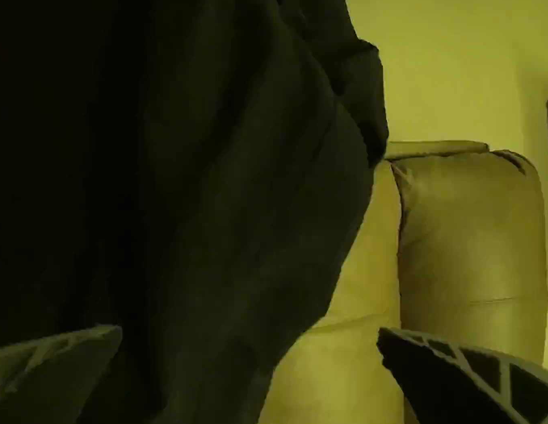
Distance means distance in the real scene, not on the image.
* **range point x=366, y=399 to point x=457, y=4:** 1144 millimetres.
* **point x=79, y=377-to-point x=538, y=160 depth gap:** 1033 millimetres.
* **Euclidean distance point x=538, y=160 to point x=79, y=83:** 1293 millimetres.
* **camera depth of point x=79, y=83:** 165 millimetres.
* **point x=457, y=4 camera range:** 1141 millimetres.
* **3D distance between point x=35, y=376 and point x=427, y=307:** 687 millimetres.
